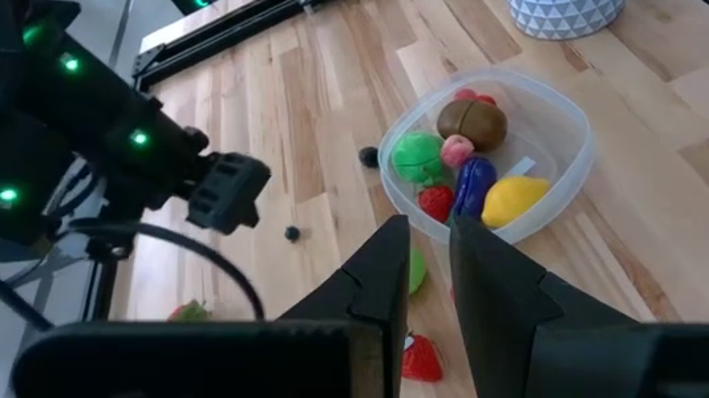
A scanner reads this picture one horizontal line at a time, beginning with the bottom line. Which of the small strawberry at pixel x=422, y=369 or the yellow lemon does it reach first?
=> The small strawberry.
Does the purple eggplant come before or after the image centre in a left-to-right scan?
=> After.
